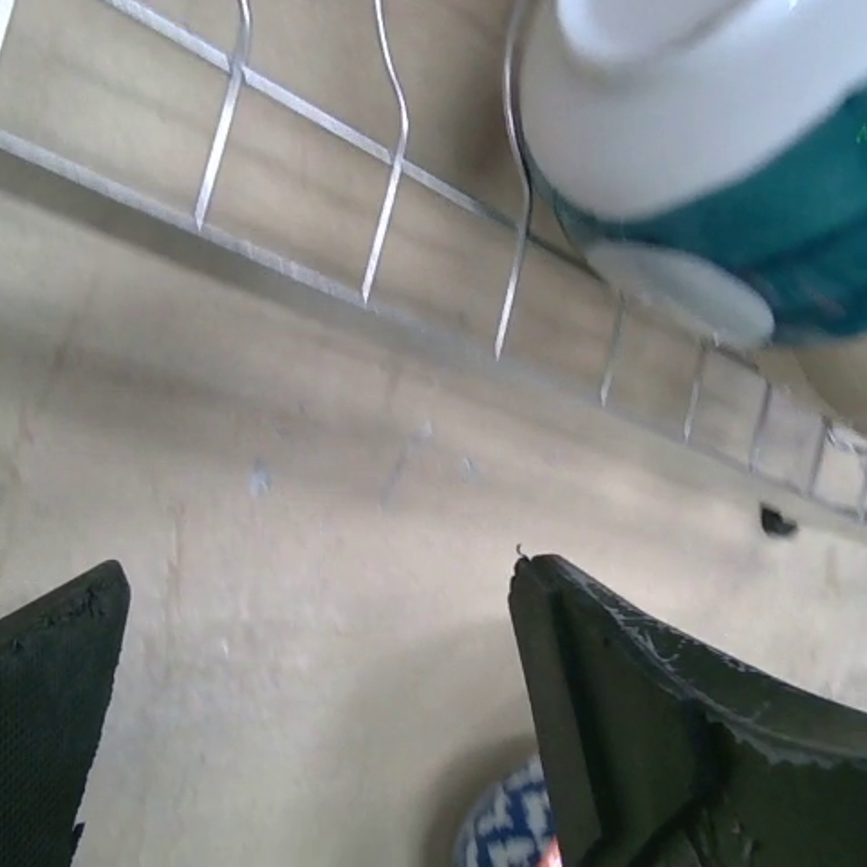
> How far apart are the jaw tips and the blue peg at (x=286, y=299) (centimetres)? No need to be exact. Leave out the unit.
Not found.
